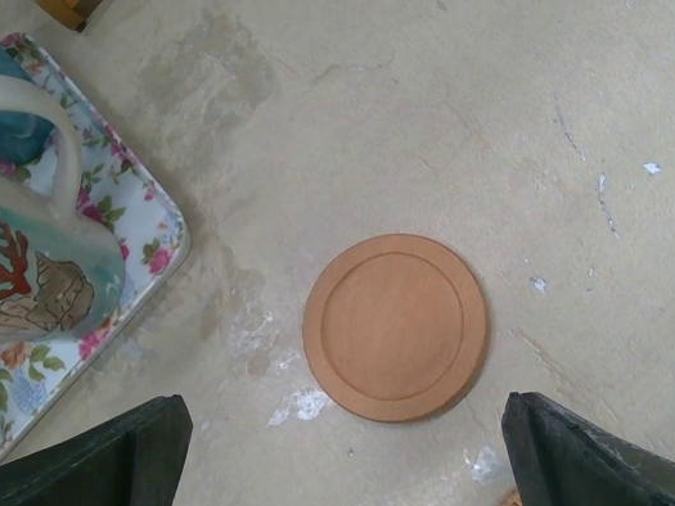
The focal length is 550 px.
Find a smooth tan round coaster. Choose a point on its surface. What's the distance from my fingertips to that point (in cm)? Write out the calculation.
Where the fingertips would meet: at (348, 407), depth ~ 14.8 cm
Smooth tan round coaster: at (397, 328), depth ~ 26.2 cm
Forward = object depth - fingertip depth = 26.2 - 14.8 = 11.4 cm
Right of the fingertips ~ 1.7 cm
Down from the fingertips ~ -1.8 cm
Total distance = sqrt(forward**2 + right**2 + down**2) = sqrt(11.4**2 + 1.7**2 + (-1.8)**2) = 11.7 cm
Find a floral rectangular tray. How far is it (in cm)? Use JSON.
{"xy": [7, 378], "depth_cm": 32.8}
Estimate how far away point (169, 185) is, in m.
0.32
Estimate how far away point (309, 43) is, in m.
0.30
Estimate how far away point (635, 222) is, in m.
0.24
